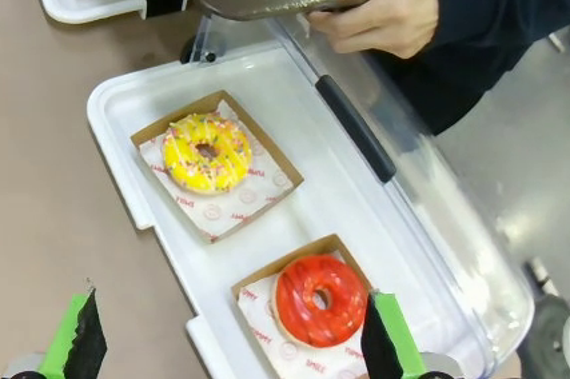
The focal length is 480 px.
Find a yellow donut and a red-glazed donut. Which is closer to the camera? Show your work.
Yellow donut: at (204, 147), depth ≈ 50.8 cm
Red-glazed donut: at (311, 280), depth ≈ 45.1 cm
Comparison: 45.1 < 50.8
Closer to the camera: red-glazed donut
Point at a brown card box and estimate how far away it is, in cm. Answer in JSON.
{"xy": [326, 246], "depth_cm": 48.1}
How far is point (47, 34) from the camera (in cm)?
58.1
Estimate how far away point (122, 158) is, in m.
0.487
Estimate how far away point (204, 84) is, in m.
0.570
